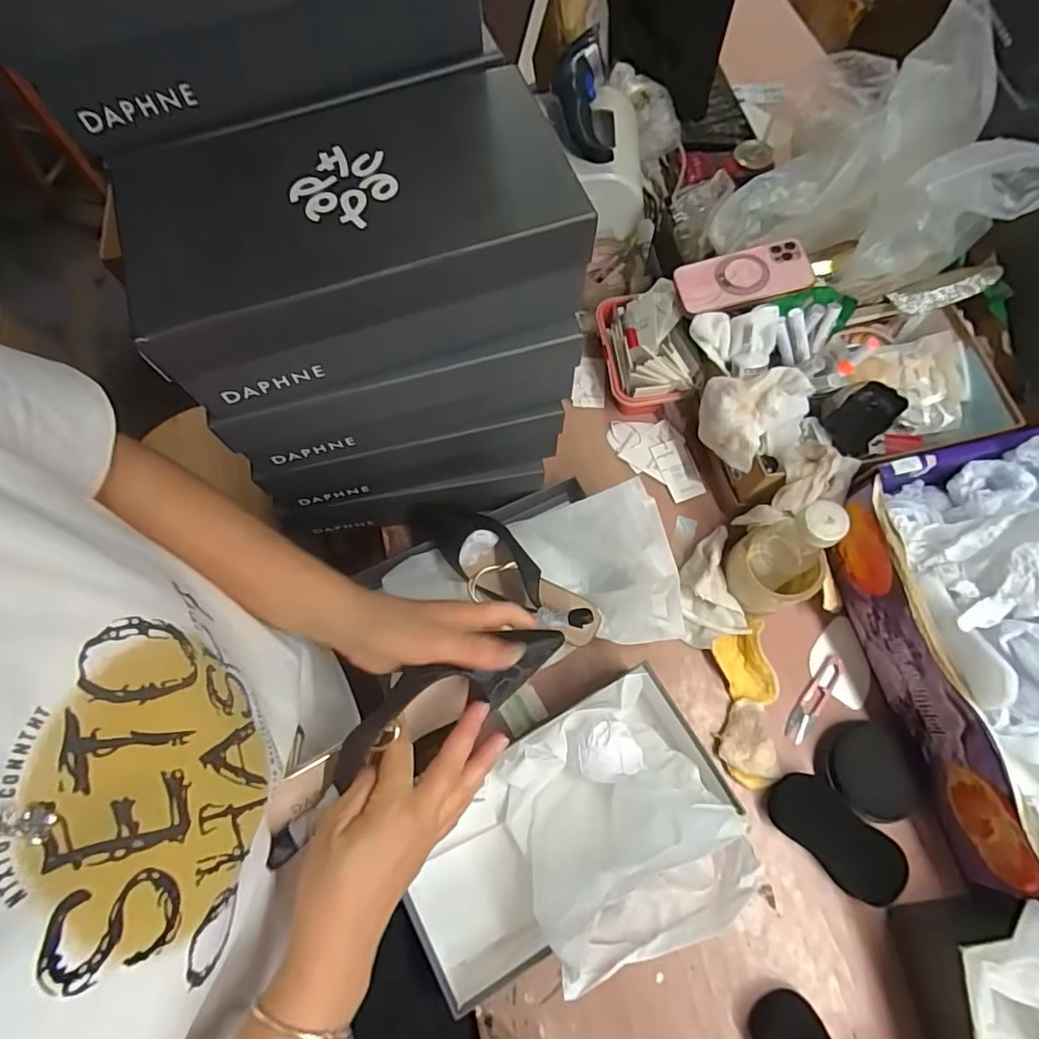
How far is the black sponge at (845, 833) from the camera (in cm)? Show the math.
Endpoints: (777, 781), (899, 896)
Physical size ≈ 16.7 cm
Apparent size = √((899 − 777)² + (896 − 781)²) = 168 px
Focal length ≈ 550 px
Depth = focal length × physical size / apparent size = 550 × 16.7 / 168 = 54.7 cm
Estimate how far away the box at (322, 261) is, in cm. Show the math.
Endpoints: (128, 304), (584, 190)
Physical size ≈ 34.8 cm
Apparent size = √((584 − 128)² + (304 − 190)²) = 470 px
Depth = focal length × physical size / apparent size = 550 × 34.8 / 470 = 40.7 cm
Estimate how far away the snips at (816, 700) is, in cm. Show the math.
Endpoints: (838, 657), (789, 738)
Physical size ≈ 10.3 cm
Apparent size = √((838 − 789)² + (738 − 657)²) = 95 px
Depth = focal length × physical size / apparent size = 550 × 10.3 / 95 = 59.6 cm
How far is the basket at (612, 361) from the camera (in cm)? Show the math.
Endpoints: (599, 303), (657, 412)
Physical size ≈ 16.0 cm
Apparent size = √((657 − 599)² + (412 − 303)²) = 123 px
Depth = focal length × physical size / apparent size = 550 × 16.0 / 123 = 71.5 cm
